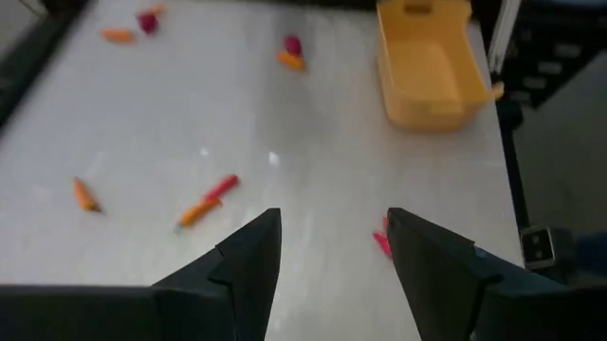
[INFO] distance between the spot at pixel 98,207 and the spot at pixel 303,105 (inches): 12.2
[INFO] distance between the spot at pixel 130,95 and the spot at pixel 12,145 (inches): 6.6
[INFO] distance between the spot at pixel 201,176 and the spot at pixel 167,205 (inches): 2.2
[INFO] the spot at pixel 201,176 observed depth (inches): 16.2
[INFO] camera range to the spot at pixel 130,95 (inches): 18.5
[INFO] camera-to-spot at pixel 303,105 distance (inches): 18.4
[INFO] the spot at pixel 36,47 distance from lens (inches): 19.5
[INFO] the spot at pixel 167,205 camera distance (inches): 15.4
